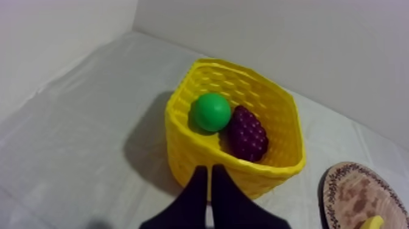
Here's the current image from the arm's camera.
the green round fruit seen at x=210, y=110, width
About 6.8 centimetres.
